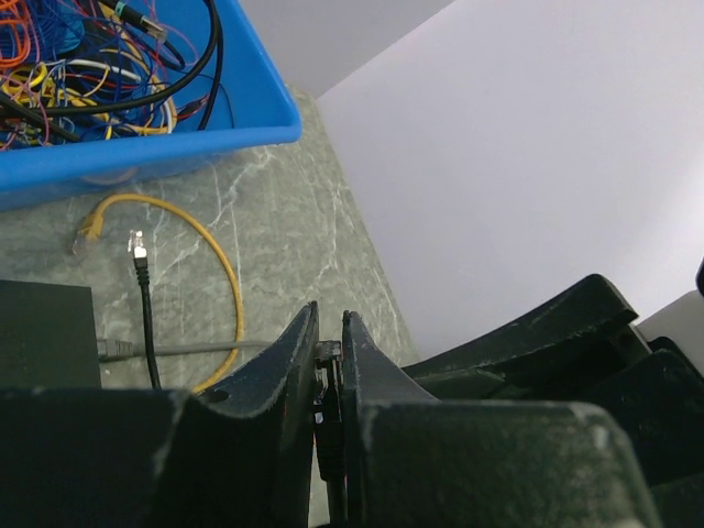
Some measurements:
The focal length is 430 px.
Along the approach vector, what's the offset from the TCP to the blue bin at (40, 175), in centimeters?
7.9
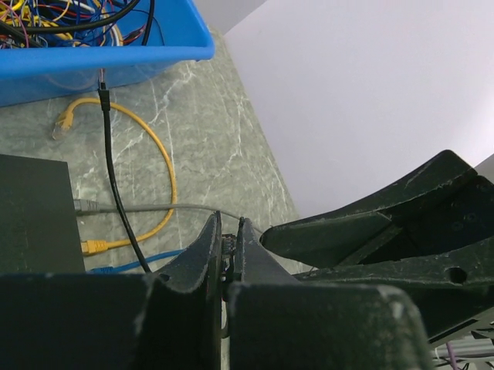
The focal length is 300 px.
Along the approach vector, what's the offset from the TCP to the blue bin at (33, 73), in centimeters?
10.3
